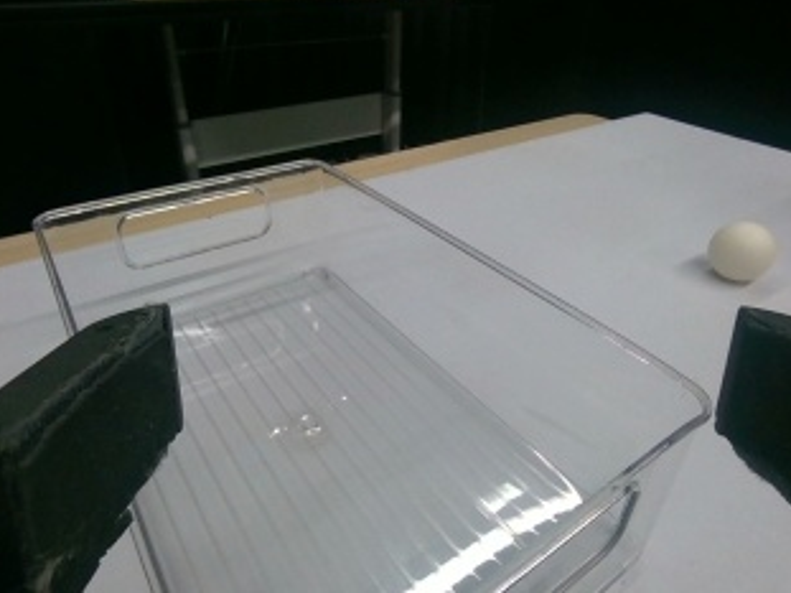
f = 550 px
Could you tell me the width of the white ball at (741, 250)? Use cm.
~4.2 centimeters

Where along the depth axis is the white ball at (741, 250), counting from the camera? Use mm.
~361 millimeters

